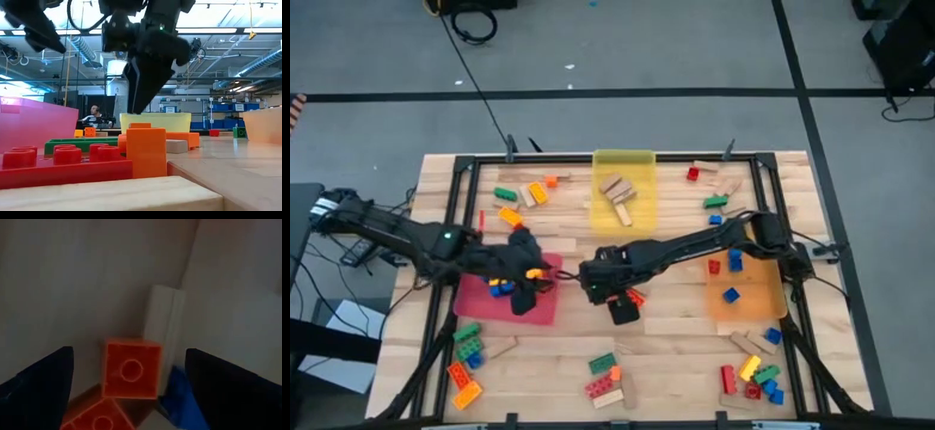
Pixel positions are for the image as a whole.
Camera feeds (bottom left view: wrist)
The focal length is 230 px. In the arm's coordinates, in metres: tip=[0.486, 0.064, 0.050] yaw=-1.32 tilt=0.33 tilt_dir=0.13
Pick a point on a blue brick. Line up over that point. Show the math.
Blue brick: at (179, 400)
Going straight down, the gripper lands at: (128, 348)
Offset right in the picture ≈ 0.034 m
Offset up in the picture ≈ -0.035 m
Picture right, in the arm's axes = (cos(yaw), sin(yaw)) = (cos(-1.32), sin(-1.32)) = (0.248, -0.969)
Picture up, in the arm's axes = (-sin(yaw), cos(yaw)) = (0.969, 0.248)
Move = offset right × picture right + offset up × picture up = 0.034 × (0.248, -0.969) + (-0.035) × (0.969, 0.248) = (-0.025, -0.042) m
New position = tip + move = (0.486, 0.064) + (-0.025, -0.042) = (0.461, 0.022) m
Distance to move = √((-0.025)² + (-0.042)²) = 0.049 m
Lined up before the move (within 0.02 m)? 0.049 ≥ 0.02, so no
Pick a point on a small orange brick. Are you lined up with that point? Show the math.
Small orange brick: at (131, 370)
Going straight down, the gripper lands at: (128, 348)
Offset right in the picture ≈ 0.002 m
Offset up in the picture ≈ -0.012 m
Picture right, in the arm's axes = (cos(yaw), sin(yaw)) = (cos(-1.32), sin(-1.32)) = (0.248, -0.969)
Picture up, in the arm's axes = (-sin(yaw), cos(yaw)) = (0.969, 0.248)
Move = offset right × picture right + offset up × picture up = 0.002 × (0.248, -0.969) + (-0.012) × (0.969, 0.248) = (-0.011, -0.005) m
New position = tip + move = (0.486, 0.064) + (-0.011, -0.005) = (0.475, 0.059) m
Distance to move = √((-0.011)² + (-0.005)²) = 0.012 m
Lined up (within 0.02 m)? 0.012 < 0.02, so yes
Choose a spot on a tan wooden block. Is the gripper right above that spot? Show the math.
Tan wooden block: at (166, 323)
Going straight down, the gripper lands at: (128, 348)
Offset right in the picture ≈ 0.028 m
Offset up in the picture ≈ 0.012 m
Picture right, in the arm's axes = (cos(yaw), sin(yaw)) = (cos(-1.32), sin(-1.32)) = (0.248, -0.969)
Picture up, in the arm's axes = (-sin(yaw), cos(yaw)) = (0.969, 0.248)
Move = offset right × picture right + offset up × picture up = 0.028 × (0.248, -0.969) + 0.012 × (0.969, 0.248) = (0.019, -0.024) m
New position = tip + move = (0.486, 0.064) + (0.019, -0.024) = (0.505, 0.040) m
Distance to move = √(0.019² + (-0.024)²) = 0.031 m
Lined up (within 0.02 m)? 0.031 ≥ 0.02, so no
